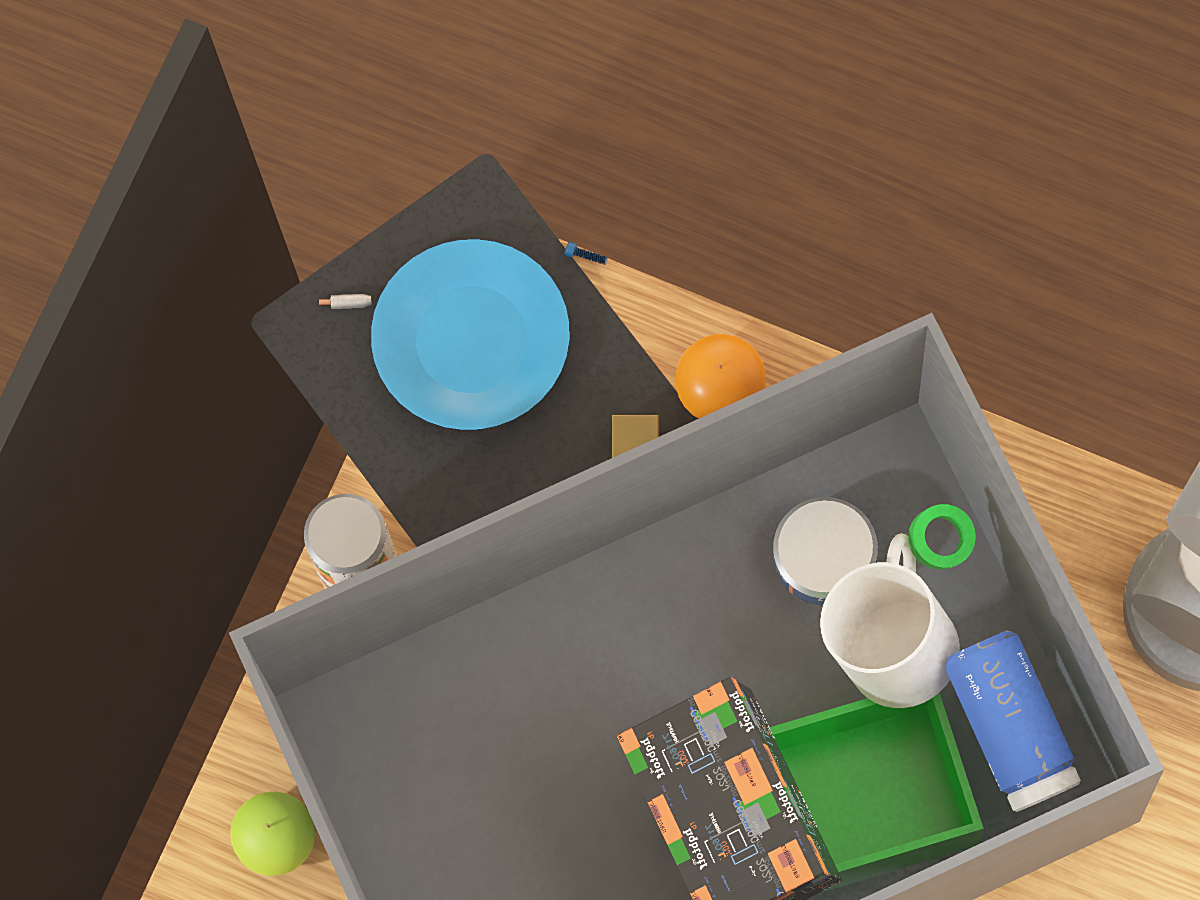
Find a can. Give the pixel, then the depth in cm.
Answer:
[346, 538], 331.7 cm

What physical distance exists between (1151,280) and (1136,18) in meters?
0.297

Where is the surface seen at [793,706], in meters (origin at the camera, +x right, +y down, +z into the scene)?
(0.158, 0.209, 3.387)

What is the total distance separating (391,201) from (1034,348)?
70.6cm

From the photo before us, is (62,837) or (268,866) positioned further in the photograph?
(62,837)

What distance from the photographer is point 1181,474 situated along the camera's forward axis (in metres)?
4.359

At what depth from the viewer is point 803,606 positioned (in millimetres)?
3409

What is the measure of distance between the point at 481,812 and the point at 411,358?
0.389 metres

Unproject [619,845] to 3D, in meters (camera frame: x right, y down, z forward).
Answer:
(0.016, 0.320, 3.362)

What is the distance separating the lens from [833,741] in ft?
11.073

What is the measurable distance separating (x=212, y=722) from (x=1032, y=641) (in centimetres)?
121.1

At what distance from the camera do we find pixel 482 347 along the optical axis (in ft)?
11.411

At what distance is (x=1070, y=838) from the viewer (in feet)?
10.707

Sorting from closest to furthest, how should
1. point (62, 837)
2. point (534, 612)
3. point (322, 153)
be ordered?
point (534, 612), point (62, 837), point (322, 153)

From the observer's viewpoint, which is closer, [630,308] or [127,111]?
[630,308]

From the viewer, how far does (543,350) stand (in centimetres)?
346.7

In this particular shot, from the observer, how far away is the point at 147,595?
13.005 feet

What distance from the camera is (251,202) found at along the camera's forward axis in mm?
3758
